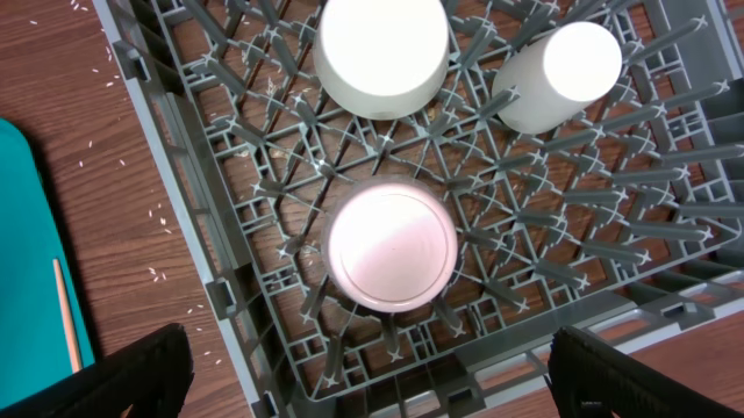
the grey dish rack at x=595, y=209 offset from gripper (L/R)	Right: 0.222 meters
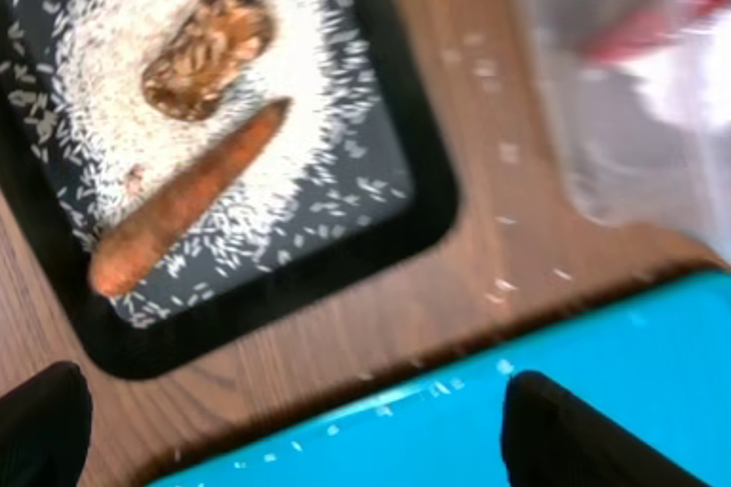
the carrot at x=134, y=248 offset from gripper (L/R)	Left: 0.074 meters
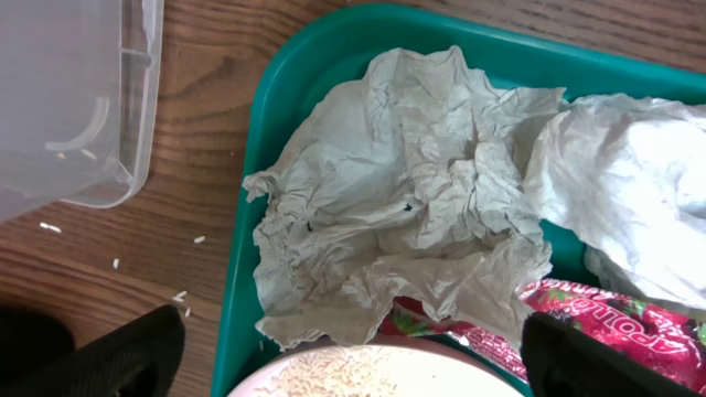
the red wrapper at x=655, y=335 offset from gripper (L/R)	Right: 0.104 meters
